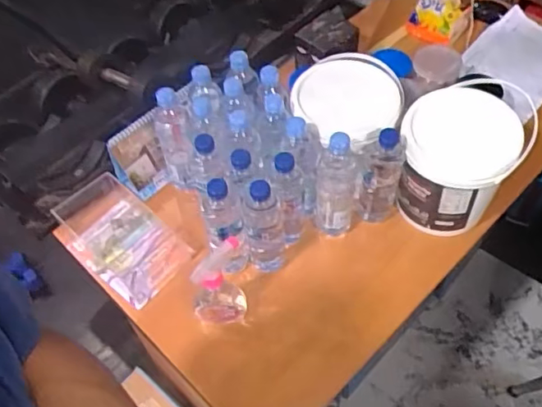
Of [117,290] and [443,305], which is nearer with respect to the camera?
[117,290]

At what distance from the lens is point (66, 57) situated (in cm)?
255.5

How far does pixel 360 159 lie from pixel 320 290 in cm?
24.9

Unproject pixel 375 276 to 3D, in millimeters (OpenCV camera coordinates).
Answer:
(196, 136, 1046)

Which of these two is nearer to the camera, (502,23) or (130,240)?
(130,240)

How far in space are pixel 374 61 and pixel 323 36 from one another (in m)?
0.170

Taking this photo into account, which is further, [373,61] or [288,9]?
[288,9]

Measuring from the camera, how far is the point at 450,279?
1966mm

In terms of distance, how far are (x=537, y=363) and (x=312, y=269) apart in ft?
3.578

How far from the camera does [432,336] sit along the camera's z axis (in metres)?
1.840

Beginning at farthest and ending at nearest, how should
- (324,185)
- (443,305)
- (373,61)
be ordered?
(443,305), (373,61), (324,185)

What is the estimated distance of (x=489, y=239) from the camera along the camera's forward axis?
2264 millimetres

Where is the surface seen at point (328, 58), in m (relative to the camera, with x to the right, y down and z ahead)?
(0.115, -0.288, 1.109)

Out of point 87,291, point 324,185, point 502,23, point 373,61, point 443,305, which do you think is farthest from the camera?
point 443,305

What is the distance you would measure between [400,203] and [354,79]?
0.848 ft

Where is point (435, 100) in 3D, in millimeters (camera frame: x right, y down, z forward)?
(295, -185, 1003)

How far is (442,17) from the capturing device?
1.401 meters

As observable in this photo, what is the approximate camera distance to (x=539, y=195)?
192.4 cm

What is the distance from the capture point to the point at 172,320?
1.004 metres

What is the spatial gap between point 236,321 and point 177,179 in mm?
339

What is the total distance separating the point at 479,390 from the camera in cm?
171.4

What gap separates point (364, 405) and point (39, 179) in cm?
115.4

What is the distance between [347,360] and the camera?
928mm
